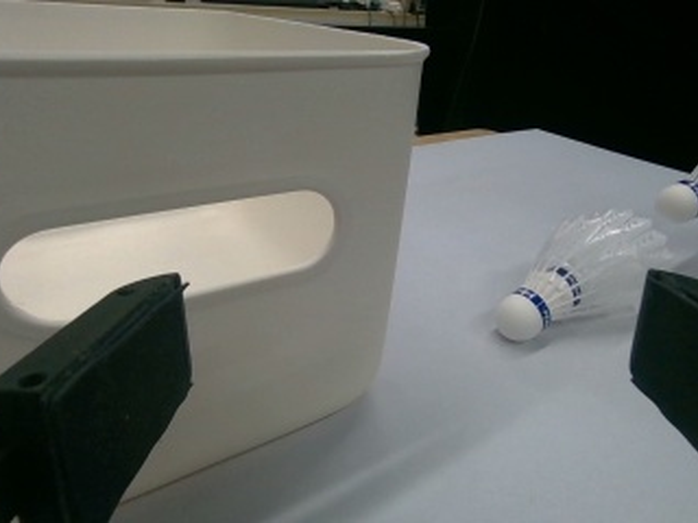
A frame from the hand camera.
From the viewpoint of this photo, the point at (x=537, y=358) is 9.7 in away.
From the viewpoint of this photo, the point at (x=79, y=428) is 2.4 in away.
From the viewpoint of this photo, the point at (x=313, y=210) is 10.7 in away.
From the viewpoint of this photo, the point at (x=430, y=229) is 15.0 in away.
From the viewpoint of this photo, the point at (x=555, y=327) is 10.7 in away.
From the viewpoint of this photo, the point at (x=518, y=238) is 14.7 in away.
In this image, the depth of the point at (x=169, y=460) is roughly 6.3 in.
